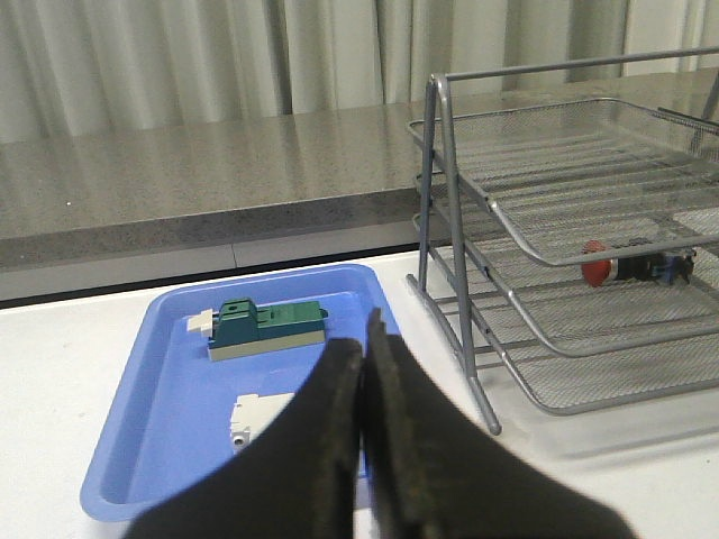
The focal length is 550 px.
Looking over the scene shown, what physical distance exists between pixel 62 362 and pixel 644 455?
1.825 feet

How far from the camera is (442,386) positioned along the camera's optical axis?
50.8 cm

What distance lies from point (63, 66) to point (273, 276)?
2.550 ft

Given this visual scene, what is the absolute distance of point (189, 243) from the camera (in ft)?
2.337

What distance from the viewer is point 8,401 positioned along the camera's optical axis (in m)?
0.534

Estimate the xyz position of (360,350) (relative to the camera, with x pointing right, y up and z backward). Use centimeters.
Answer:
(0.0, -2.2, -11.4)

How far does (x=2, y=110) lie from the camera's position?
1141mm

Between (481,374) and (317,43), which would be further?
(317,43)

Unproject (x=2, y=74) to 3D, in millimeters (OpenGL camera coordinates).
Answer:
(-725, 345, -1126)

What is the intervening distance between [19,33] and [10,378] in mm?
859

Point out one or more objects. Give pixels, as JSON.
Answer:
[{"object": "rack", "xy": [540, 225]}, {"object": "button", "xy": [631, 265]}]

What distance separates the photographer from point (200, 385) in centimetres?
52.8

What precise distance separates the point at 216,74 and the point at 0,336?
27.78 inches

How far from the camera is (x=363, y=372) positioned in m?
0.111

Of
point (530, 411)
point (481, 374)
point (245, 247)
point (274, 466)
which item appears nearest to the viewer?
point (274, 466)

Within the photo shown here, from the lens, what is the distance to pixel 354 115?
1.176 m

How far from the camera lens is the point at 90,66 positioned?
1147 millimetres

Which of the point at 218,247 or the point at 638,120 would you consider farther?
the point at 218,247
